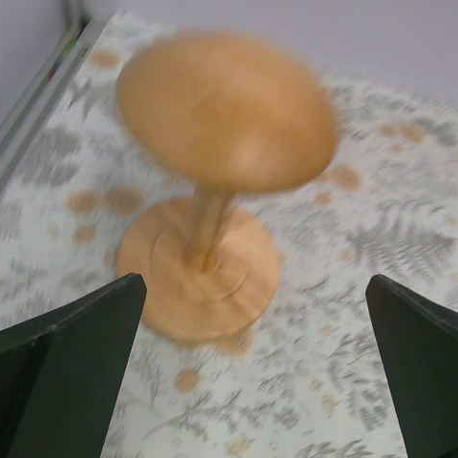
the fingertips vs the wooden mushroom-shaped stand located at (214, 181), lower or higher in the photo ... Lower
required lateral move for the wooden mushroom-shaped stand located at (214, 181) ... Left
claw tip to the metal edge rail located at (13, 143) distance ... 39 cm
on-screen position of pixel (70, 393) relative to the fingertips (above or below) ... Below
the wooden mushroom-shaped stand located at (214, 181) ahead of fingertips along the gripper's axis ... 4 cm
